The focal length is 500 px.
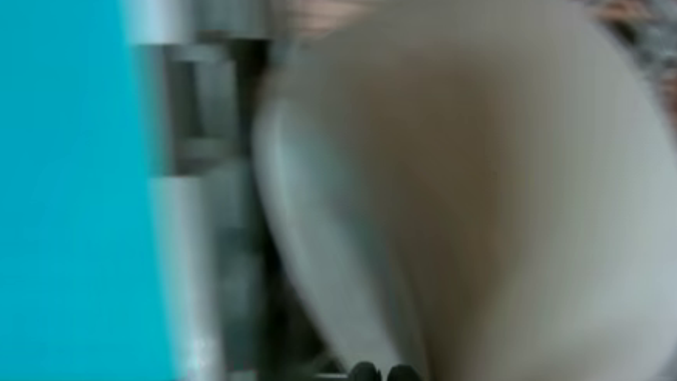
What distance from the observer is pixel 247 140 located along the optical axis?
0.15 m

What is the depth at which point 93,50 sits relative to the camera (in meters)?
0.21

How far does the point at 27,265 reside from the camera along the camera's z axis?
0.25 m

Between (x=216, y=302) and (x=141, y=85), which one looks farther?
(x=141, y=85)

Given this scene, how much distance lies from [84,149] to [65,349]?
106mm

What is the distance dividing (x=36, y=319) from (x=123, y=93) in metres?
0.13

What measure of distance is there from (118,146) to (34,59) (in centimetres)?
4.6

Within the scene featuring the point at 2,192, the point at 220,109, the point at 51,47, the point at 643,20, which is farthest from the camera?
the point at 2,192

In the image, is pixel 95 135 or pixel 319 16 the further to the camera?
pixel 95 135

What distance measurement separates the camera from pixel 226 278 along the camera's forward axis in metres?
0.14

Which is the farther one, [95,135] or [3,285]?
[3,285]

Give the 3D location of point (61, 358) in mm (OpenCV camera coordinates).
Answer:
(-139, 85, 263)

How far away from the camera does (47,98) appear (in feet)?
0.73

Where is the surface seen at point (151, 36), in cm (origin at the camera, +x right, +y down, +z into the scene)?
(-4.0, -3.3, 11.2)

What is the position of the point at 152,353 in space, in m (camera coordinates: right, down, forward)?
(-0.092, 0.081, 0.255)

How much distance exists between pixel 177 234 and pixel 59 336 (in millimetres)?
173

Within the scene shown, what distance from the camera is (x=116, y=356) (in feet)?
0.85

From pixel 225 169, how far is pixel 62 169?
130 millimetres

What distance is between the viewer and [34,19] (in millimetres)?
212

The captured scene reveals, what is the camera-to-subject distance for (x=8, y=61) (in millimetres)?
218

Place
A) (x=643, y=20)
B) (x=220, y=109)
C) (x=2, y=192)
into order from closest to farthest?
(x=220, y=109) < (x=643, y=20) < (x=2, y=192)

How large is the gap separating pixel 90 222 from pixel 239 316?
0.395 feet

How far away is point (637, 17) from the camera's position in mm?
180
